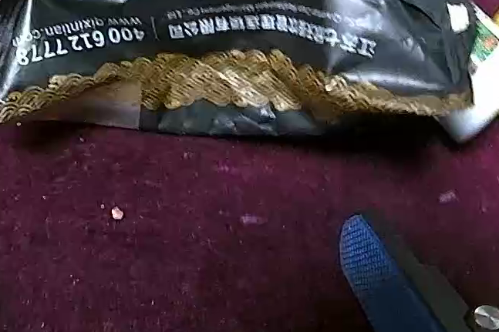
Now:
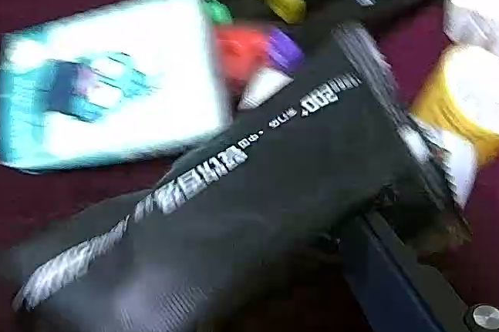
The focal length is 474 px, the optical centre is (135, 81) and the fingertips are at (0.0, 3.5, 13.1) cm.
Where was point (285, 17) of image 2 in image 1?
out of view
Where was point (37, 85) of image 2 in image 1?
out of view
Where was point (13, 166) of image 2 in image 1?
out of view
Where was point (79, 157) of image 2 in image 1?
out of view
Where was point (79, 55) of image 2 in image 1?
out of view
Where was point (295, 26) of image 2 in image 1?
out of view
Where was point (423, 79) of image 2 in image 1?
[498, 7]
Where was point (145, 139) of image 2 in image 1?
out of view
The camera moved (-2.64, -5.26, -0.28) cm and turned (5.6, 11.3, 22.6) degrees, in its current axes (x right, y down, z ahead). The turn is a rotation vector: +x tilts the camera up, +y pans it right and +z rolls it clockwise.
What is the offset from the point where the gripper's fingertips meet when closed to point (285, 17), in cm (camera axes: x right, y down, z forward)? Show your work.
Same point in image 1: out of view, so can't triangulate
Estimated depth ≈ 16.9 cm
Right of the camera ≈ 5.6 cm
Down from the camera ≈ -2.4 cm
Offset = (right, down, depth) - fingertips = (5.6, -2.4, 16.9) - (0.0, 3.5, 13.1) = (5.6, -5.9, 3.8) cm
Between the fingers? no
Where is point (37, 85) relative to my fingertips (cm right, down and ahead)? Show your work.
Same point in image 1: out of view, so can't triangulate
Estimated depth ≈ 15.4 cm
Right of the camera = (x - centre x) × depth / focal length = (37 - 135) × 15.4 / 474 = -3.2 cm
Down from the camera = (y - centre y) × depth / focal length = (85 - 81) × 15.4 / 474 = 0.1 cm
Offset = (right, down, depth) - fingertips = (-3.2, 0.1, 15.4) - (0.0, 3.5, 13.1) = (-3.2, -3.4, 2.3) cm
Between the fingers? no
